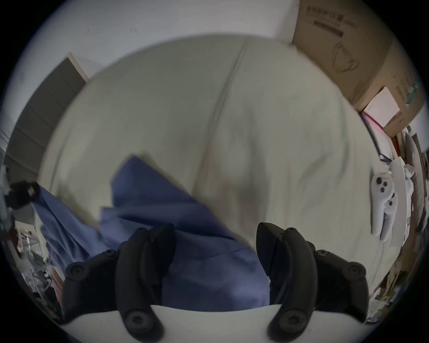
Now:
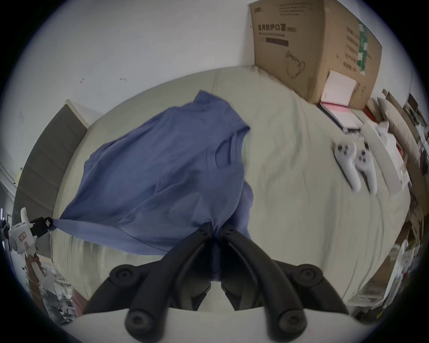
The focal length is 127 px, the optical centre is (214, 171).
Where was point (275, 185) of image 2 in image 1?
[309, 220]
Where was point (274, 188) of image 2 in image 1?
[307, 225]
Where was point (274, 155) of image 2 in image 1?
[318, 169]
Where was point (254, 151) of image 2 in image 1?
[293, 155]
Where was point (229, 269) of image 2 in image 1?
on the gripper
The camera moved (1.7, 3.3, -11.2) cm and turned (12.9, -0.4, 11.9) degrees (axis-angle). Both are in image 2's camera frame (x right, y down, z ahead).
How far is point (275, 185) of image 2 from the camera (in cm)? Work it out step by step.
Same point in image 1: (309, 220)
Lens distortion: too large to triangulate
Depth ≈ 21.6 cm
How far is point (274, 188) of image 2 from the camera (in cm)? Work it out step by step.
Same point in image 1: (307, 225)
Lens distortion: too large to triangulate
Depth ≈ 21.3 cm
